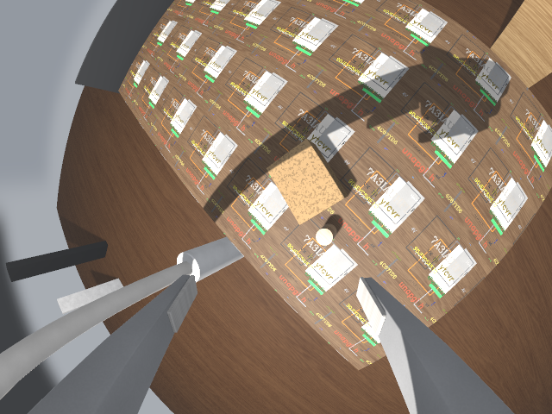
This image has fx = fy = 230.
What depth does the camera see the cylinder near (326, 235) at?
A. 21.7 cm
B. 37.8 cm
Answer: B.
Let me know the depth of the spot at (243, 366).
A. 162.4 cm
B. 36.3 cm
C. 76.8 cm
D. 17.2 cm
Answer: A.
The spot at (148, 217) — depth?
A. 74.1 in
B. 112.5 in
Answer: A.
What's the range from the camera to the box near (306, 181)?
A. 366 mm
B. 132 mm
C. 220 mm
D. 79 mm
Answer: A.
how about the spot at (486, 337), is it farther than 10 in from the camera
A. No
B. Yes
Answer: B.
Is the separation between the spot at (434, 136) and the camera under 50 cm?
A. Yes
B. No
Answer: A.
